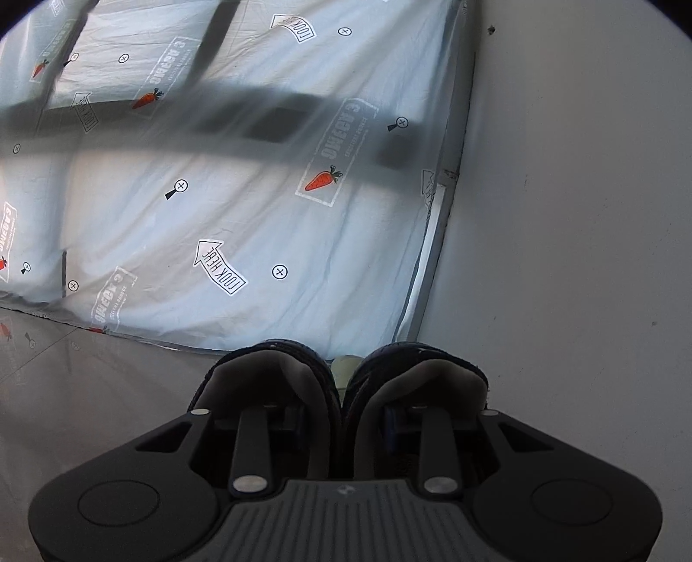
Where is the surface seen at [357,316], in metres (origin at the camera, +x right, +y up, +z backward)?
(0.028, 0.003, -0.680)

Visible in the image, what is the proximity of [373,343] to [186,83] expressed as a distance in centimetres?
70.6

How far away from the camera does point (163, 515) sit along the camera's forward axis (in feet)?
0.142

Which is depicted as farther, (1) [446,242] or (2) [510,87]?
(1) [446,242]

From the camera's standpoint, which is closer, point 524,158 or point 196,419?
point 196,419

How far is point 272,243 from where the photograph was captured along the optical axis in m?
0.586

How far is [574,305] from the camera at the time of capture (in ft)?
1.032

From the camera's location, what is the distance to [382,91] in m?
0.535

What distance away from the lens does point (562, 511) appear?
0.139 feet

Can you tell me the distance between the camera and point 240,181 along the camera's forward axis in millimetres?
564

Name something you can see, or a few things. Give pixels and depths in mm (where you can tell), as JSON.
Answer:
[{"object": "white wall", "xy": [584, 238], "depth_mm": 303}, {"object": "green slides", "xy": [344, 363]}]

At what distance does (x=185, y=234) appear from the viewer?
1.897ft

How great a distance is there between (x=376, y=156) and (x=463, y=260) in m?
0.267

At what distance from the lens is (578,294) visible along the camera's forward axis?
1.015 ft

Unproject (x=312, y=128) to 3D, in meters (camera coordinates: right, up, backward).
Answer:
(-0.059, 0.361, -0.541)

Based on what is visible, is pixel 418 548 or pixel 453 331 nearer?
pixel 418 548

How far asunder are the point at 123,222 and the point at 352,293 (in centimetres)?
52.3

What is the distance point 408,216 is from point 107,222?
648 mm
